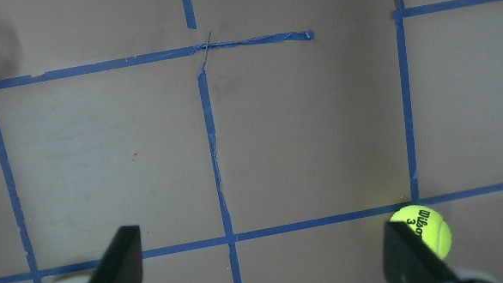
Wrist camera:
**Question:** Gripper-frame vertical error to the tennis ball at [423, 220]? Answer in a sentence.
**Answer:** The gripper's vertical error to the tennis ball at [423, 220], expressed in its own frame, is 121 millimeters down.

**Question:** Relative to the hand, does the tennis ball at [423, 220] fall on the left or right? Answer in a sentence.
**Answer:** To grasp the tennis ball at [423, 220], the jaws have to slide right.

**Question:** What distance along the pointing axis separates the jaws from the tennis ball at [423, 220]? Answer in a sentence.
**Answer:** For the fingertips to be even with the tennis ball at [423, 220], the arm must advance 280 millimeters.

